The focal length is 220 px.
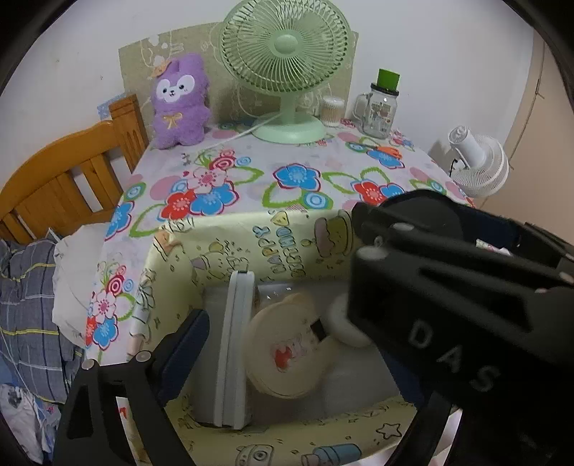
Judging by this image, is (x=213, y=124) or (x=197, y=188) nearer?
(x=197, y=188)

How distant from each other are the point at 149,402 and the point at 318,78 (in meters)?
0.43

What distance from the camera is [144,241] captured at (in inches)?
9.91

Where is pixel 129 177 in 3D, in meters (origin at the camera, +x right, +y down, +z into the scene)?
(-0.469, -0.216, 0.497)

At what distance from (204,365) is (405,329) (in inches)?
6.83

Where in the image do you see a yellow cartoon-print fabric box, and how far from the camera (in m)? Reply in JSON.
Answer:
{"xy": [172, 272], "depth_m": 0.145}

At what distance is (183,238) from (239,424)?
0.451 feet

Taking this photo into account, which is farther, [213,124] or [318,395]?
[213,124]

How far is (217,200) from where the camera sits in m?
0.30

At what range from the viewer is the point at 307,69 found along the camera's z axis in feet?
0.88

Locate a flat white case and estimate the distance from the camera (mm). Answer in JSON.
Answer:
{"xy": [236, 344], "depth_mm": 140}

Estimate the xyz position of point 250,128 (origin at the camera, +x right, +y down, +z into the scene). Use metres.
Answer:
(-0.094, -0.293, 0.465)

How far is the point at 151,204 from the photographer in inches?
11.61

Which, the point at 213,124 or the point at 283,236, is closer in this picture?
the point at 283,236

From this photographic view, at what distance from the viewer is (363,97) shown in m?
0.45

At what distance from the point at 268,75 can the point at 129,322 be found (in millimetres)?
401

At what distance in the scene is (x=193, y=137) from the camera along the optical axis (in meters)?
0.40

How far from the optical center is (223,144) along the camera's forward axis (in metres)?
0.41

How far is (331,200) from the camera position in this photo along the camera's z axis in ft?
1.02
